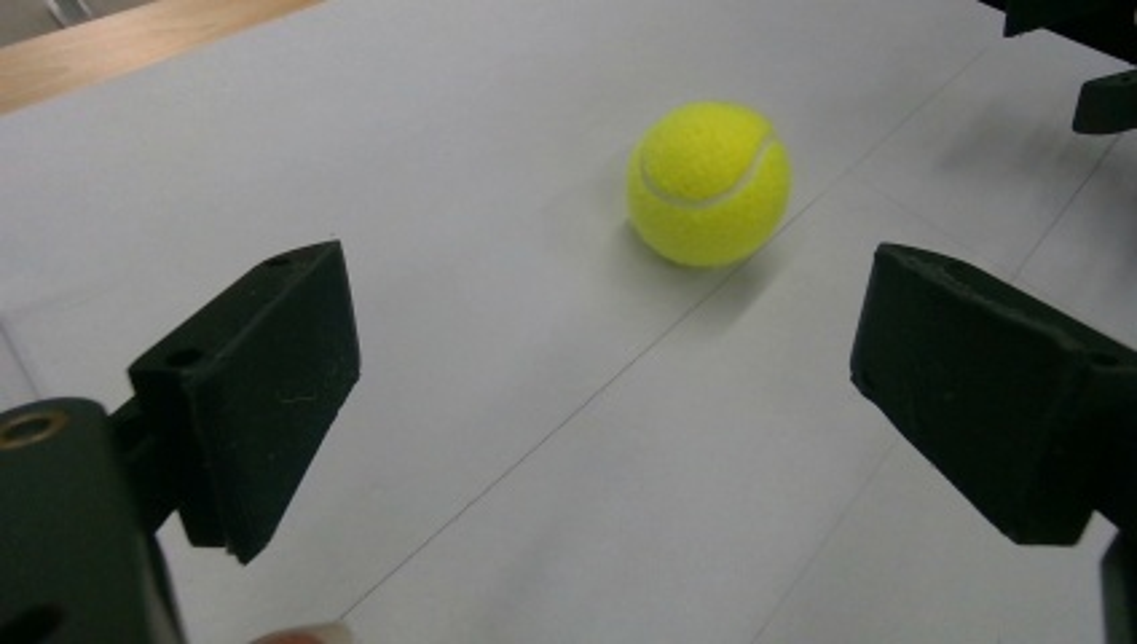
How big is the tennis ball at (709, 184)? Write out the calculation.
Actual span ≈ 6.1 cm
Opposite edges: (709, 103), (709, 264)
Span in the image = 264 − 103 = 161 px
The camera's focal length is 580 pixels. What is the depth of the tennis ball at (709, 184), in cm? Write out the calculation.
Distance from the camera = focal length × actual span / span in the image = 580 × 6.1 / 161 = 22.0 cm
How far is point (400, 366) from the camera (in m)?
0.220
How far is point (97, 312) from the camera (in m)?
0.220
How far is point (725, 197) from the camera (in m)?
0.212
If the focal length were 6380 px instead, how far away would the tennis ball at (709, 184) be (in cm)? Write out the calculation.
Distance from the camera = focal length × actual span / span in the image = 6380 × 6.1 / 161 = 241.7 cm
